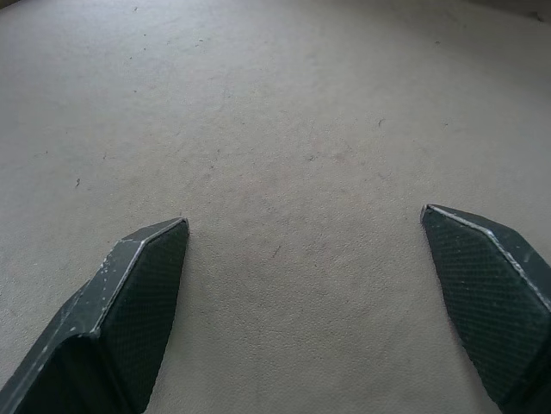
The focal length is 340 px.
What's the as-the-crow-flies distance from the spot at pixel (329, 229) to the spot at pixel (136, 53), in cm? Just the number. 12.1
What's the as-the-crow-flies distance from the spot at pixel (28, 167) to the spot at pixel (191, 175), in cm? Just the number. 5.9
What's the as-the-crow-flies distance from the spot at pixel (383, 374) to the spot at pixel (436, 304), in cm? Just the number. 2.4
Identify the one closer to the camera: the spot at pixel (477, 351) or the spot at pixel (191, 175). spot at pixel (477, 351)
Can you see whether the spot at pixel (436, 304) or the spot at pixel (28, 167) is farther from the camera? spot at pixel (28, 167)
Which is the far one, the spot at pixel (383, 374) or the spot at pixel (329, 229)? spot at pixel (329, 229)
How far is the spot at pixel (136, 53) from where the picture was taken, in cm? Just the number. 15.2
